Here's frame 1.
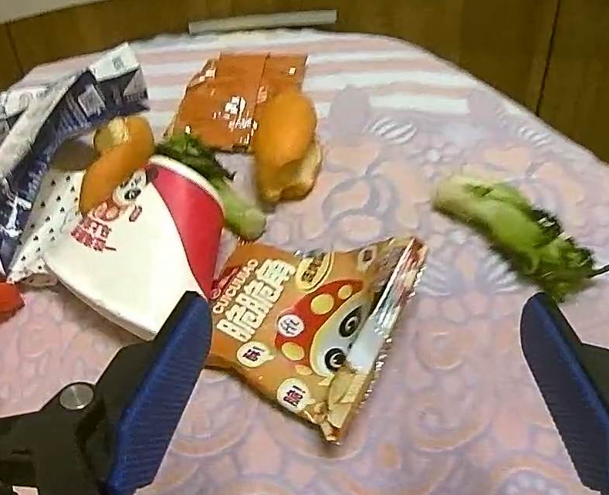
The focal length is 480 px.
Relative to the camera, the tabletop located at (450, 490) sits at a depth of 0.156 meters.
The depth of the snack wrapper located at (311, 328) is 0.210 meters.
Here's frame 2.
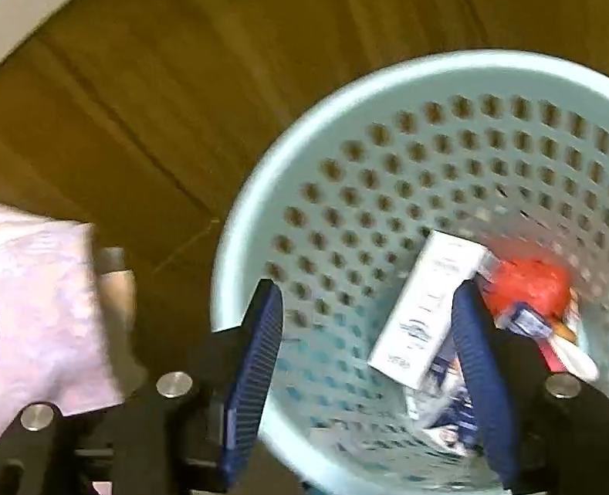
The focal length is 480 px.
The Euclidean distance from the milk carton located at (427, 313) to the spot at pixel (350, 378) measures 0.086 meters.
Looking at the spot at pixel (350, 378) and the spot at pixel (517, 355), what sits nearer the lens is the spot at pixel (517, 355).
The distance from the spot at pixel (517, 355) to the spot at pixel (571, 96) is 0.221 meters.
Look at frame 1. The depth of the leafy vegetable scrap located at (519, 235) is 0.213 meters.
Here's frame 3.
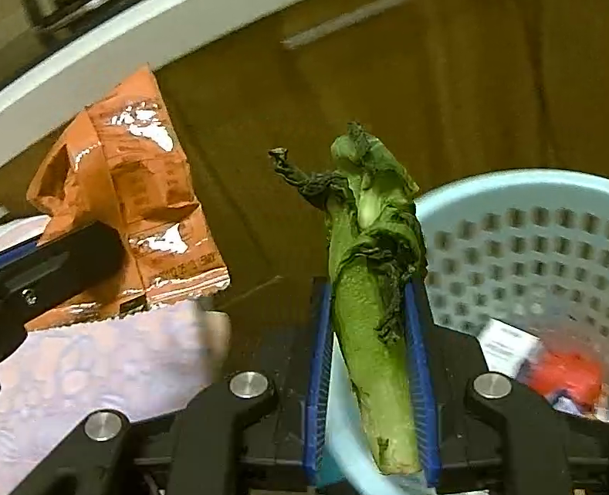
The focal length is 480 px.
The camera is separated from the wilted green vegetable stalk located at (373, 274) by 0.113 meters.
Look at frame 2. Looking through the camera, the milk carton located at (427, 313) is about 0.376 meters away.
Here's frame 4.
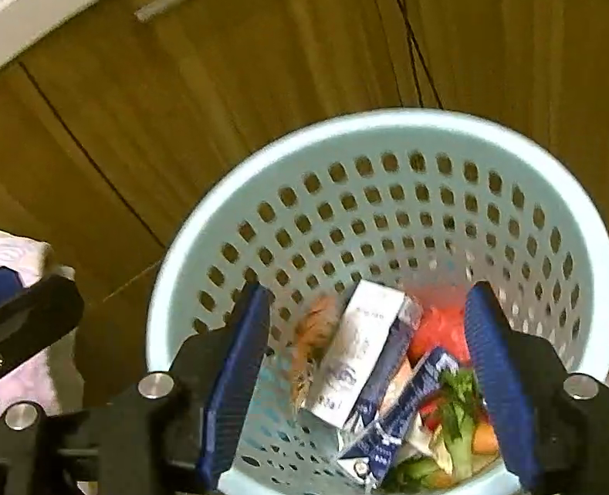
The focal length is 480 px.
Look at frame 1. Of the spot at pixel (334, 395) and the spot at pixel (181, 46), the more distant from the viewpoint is the spot at pixel (181, 46).
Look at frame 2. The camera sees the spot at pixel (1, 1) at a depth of 0.309 meters.
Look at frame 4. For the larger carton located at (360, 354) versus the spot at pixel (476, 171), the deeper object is the larger carton located at (360, 354).
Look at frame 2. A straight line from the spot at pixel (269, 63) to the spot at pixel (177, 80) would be 0.107 meters long.
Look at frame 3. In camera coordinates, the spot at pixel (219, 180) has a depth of 0.537 meters.
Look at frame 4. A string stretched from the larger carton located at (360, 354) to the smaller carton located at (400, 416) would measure 0.069 meters.
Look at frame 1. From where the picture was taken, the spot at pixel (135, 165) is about 0.242 meters away.
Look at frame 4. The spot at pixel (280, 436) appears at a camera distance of 0.332 meters.
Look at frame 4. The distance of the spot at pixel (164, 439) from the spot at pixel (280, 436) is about 0.283 meters.
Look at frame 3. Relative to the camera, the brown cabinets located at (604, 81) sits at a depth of 0.447 meters.
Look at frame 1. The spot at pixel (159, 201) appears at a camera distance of 0.209 meters.
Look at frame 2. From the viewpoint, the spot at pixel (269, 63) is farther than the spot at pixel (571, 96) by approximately 0.260 meters.
